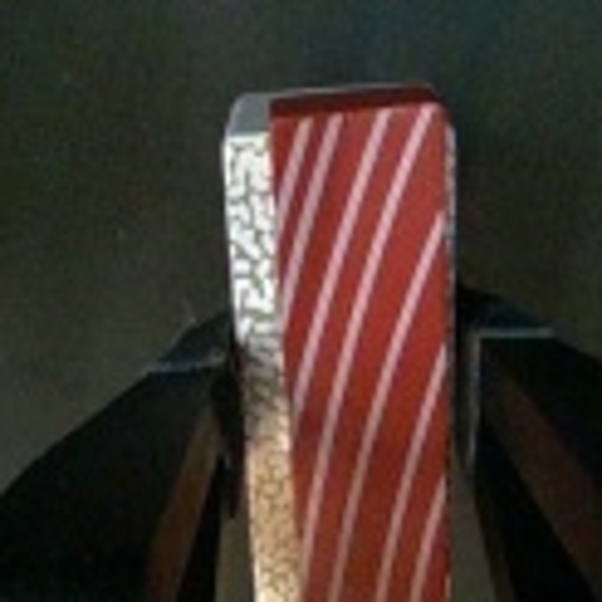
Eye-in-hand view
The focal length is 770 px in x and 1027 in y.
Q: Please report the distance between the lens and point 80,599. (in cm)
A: 7.3 centimeters
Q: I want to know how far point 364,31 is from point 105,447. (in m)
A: 0.095 meters
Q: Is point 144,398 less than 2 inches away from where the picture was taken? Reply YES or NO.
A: NO
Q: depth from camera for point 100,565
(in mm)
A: 76 millimeters
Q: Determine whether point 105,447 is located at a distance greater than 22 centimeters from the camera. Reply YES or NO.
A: NO
